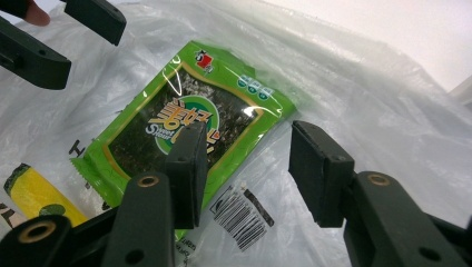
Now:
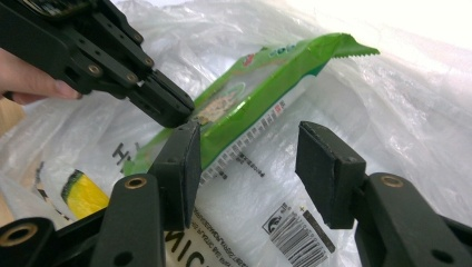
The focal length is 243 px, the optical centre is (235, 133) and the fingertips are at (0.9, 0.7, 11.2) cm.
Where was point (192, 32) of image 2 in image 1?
[147, 30]
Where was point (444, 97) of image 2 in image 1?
[358, 83]
